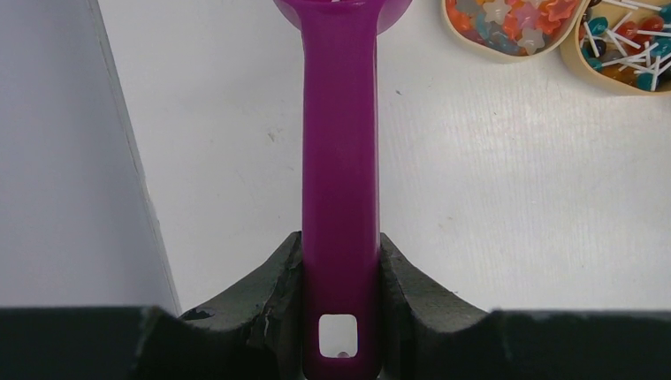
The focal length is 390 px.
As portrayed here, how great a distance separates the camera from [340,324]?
0.342 ft

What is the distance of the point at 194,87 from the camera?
0.407 m

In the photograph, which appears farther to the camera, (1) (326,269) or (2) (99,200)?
(2) (99,200)

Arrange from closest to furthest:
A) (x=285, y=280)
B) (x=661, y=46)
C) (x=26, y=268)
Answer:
(x=285, y=280), (x=661, y=46), (x=26, y=268)

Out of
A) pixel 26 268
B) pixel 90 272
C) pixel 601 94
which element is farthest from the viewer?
pixel 90 272

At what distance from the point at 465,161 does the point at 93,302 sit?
0.421m

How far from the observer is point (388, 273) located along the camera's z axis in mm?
98

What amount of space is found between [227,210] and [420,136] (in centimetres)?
22.2

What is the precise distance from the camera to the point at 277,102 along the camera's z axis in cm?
38.9

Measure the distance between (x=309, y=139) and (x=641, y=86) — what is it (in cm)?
31.0

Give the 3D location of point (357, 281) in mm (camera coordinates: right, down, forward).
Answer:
(6, 25, 105)

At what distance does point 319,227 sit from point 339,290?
0.018 m

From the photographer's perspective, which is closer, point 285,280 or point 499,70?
point 285,280

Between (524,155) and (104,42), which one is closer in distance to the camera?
(524,155)

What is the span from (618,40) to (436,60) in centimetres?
14.3

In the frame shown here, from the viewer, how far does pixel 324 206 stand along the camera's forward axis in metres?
0.108

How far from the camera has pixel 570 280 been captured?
357 millimetres

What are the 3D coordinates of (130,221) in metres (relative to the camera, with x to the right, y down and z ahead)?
(-0.246, 0.038, 0.465)

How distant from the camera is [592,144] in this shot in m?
0.330

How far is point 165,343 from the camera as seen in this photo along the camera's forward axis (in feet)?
0.116

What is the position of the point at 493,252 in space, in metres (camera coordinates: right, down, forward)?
(0.155, 0.061, 0.369)

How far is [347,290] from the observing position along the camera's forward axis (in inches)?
4.12

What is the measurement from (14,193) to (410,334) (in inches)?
17.22
